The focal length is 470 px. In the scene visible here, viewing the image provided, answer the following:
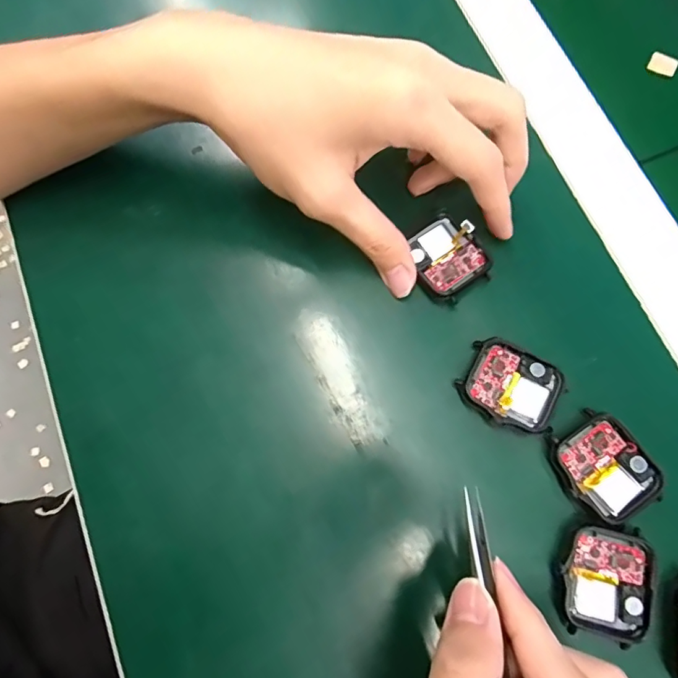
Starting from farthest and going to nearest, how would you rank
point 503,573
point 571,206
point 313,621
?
point 571,206 → point 313,621 → point 503,573

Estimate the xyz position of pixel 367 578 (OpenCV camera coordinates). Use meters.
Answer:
(0.015, 0.121, 0.238)

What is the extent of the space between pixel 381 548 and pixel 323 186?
0.594 ft

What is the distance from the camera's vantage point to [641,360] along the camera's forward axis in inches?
12.88

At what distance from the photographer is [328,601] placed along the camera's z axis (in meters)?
0.236

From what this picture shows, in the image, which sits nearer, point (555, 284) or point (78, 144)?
point (78, 144)

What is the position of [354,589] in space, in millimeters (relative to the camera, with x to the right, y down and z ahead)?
(8, 126, 237)

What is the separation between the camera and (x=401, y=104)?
0.617ft

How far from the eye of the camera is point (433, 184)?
0.842 ft

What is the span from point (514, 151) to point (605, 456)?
15.1 centimetres

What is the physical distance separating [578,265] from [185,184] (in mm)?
270

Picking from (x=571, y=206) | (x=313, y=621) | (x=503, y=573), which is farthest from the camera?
(x=571, y=206)

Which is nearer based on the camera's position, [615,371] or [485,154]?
[485,154]

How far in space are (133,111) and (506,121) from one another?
171 millimetres

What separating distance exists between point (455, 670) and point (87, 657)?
30.6 centimetres

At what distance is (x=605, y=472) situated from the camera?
217 millimetres

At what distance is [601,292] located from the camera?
335mm

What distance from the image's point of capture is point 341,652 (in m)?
0.222

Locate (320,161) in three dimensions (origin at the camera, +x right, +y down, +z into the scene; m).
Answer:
(-0.008, -0.076, 0.204)

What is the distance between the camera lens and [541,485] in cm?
23.1

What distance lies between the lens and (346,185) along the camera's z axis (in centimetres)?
21.2

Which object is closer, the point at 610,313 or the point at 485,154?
the point at 485,154
